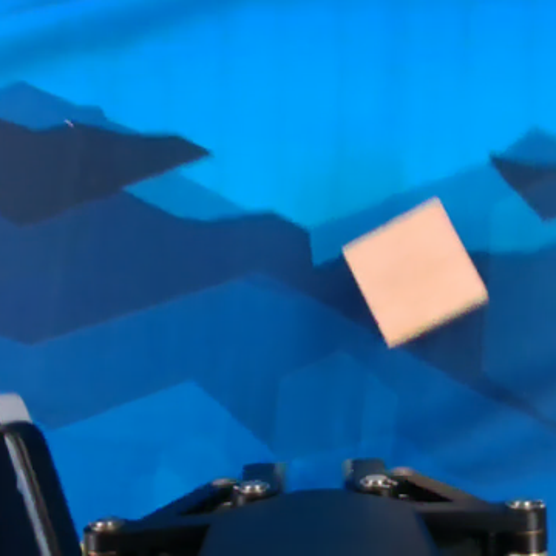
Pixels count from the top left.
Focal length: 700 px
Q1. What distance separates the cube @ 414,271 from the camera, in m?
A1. It's 0.384 m away.

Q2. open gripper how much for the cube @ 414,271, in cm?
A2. 6.0 cm wide.

